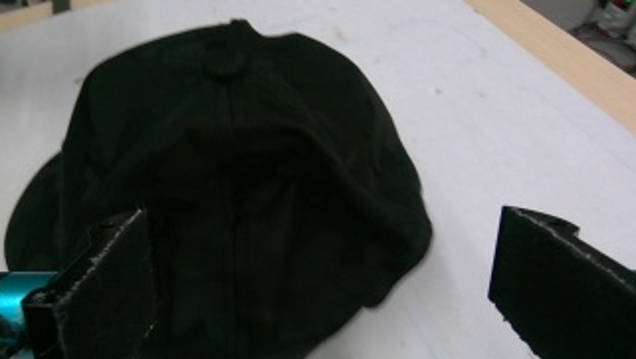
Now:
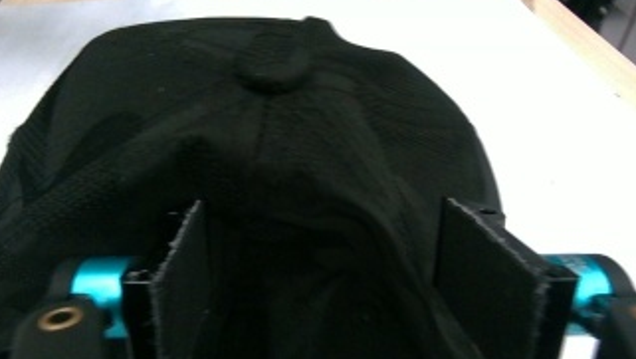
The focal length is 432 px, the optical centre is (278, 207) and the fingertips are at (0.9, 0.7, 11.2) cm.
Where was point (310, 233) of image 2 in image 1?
[275, 157]
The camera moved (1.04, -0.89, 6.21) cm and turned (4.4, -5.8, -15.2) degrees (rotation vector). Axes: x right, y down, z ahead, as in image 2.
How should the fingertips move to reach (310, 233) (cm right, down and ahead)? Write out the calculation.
Same point in image 1: (275, 157)
Lens distortion: small
With the camera's turn undone = (275, 157) rotated by (-4.4, 5.8, 15.2) degrees = (327, 197)
Disparity in y = 197 - 233 = -36 px
Pixels from centre = 197 - 207 = -10 px
Depth = (focal length · move down - pixels from centre · move ahead) / disparity = (432 · (-0.89) - (-10) · 6.21) / (-36) = (-384.48 - (-62.1)) / (-36) = -322.38 / (-36) = 9.0 cm
Right of the camera = (x - centre x) · depth / focal length = (310 - 278) · 9.0 / 432 = 0.7 cm
Down from the camera = (y - centre y) · depth / focal length = (233 - 207) · 9.0 / 432 = 0.5 cm
From the fingertips = (right, down, depth) - fingertips = (0.7, 0.5, 9.0) - (0.9, 0.7, 11.2) = (-0.2, -0.2, -2.2) cm
Between the fingers? yes
